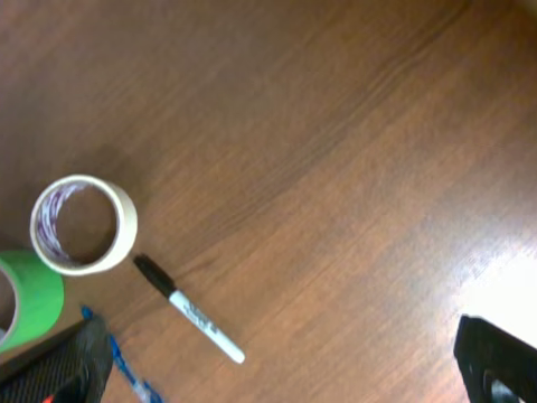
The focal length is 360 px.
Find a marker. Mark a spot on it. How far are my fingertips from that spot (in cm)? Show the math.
Where the fingertips would meet: at (285, 333), depth ≈ 9.5 cm
Marker: at (151, 270), depth ≈ 33.7 cm
Ahead = object depth − fingertip depth = 33.7 − 9.5 = 24.2 cm
Right of the fingertips ≈ -12.5 cm
Down from the fingertips ≈ 3.0 cm
Straight-line distance = √(ahead² + right² + down²) = √(24.2² + (-12.5)² + 3.0²) = 27.4 cm
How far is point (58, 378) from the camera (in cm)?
7.3
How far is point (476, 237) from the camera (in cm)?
32.5
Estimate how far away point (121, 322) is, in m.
0.339
